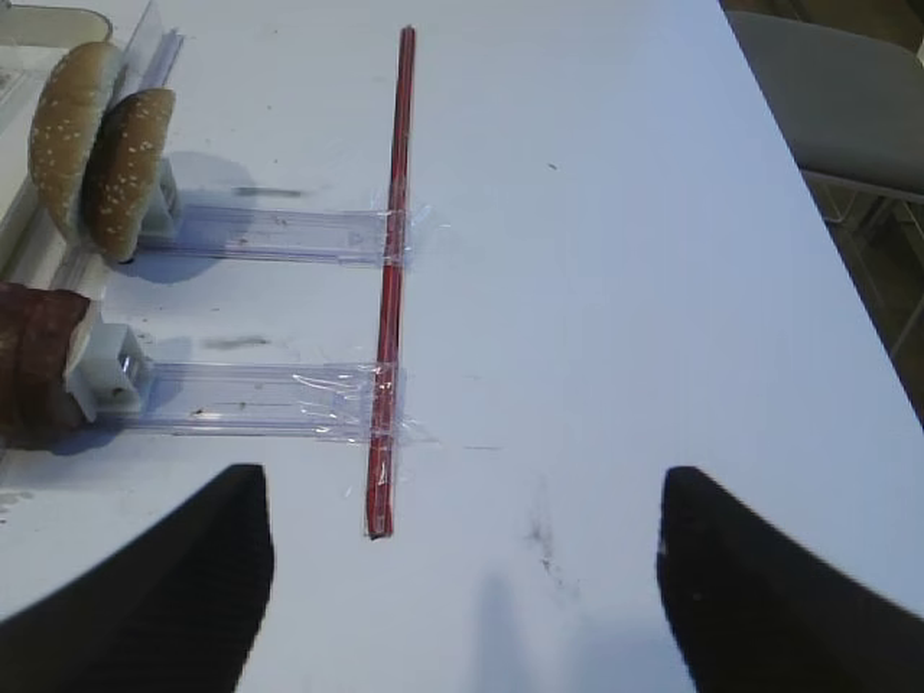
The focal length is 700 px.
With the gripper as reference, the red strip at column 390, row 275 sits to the left.
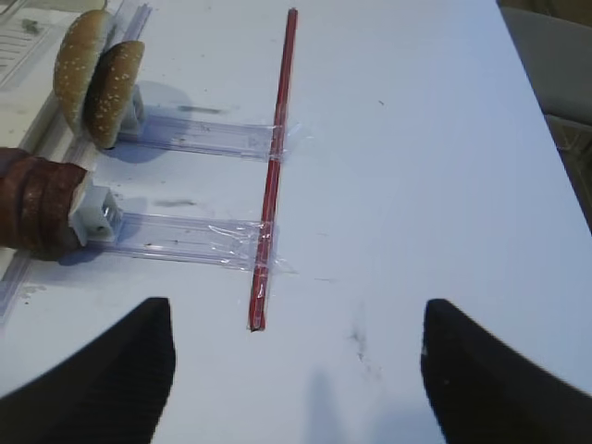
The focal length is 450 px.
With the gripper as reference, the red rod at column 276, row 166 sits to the left.
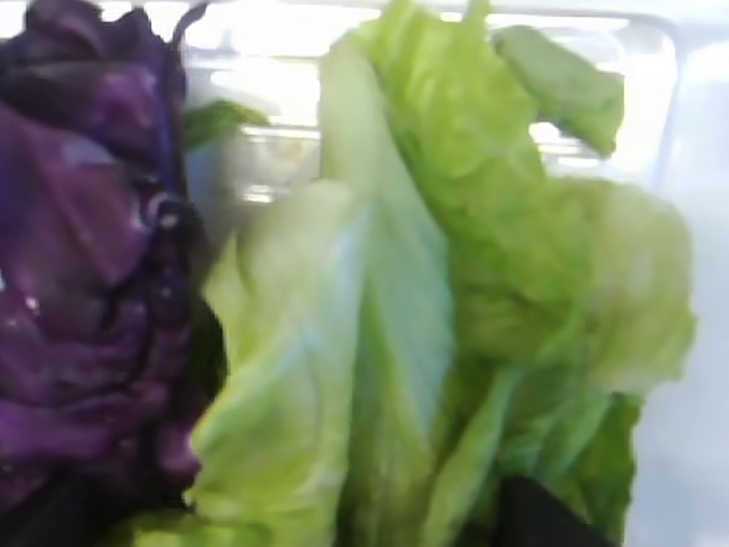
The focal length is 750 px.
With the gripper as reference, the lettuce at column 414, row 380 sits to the right.
